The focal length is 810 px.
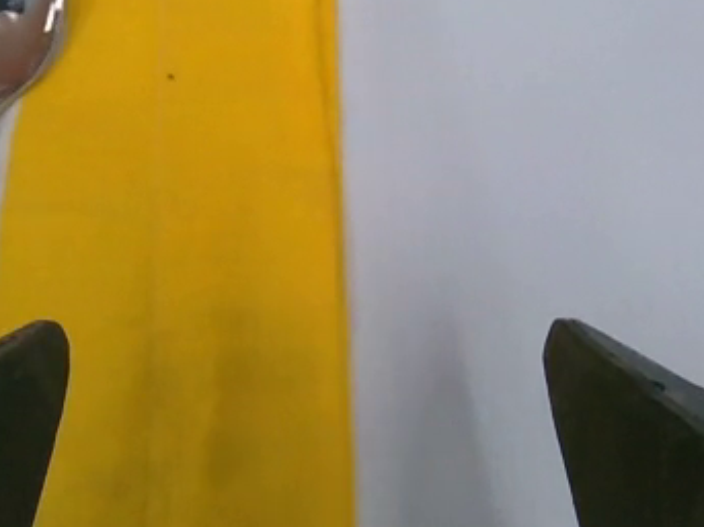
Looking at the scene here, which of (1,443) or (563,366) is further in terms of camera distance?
(563,366)

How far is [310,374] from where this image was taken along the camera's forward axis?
7.75 inches

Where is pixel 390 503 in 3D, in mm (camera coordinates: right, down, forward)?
(9, 55, 188)

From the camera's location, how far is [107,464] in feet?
0.606

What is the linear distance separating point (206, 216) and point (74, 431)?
63 mm

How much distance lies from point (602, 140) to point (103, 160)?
0.459ft

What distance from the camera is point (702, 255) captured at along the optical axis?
220 mm

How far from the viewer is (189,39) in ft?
0.759

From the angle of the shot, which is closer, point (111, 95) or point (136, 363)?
point (136, 363)

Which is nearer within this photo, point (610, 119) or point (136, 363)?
point (136, 363)

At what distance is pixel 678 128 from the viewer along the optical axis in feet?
0.772

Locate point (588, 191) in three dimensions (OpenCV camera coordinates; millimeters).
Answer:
(65, -20, 225)

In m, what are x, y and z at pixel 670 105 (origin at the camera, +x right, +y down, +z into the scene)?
(0.094, -0.047, 0.238)

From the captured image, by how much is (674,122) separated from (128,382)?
0.169 metres

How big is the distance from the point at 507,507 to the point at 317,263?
7.5 centimetres

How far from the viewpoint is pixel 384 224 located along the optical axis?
215 millimetres

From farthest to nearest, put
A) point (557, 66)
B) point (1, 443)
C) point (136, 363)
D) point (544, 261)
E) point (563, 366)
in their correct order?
point (557, 66) → point (544, 261) → point (136, 363) → point (563, 366) → point (1, 443)

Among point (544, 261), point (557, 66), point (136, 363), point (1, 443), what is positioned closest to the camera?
point (1, 443)

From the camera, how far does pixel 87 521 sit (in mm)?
180

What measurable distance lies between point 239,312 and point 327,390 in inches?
1.16

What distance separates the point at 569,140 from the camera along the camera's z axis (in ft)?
0.757

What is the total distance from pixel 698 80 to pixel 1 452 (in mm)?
217

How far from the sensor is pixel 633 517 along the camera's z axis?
0.114 meters
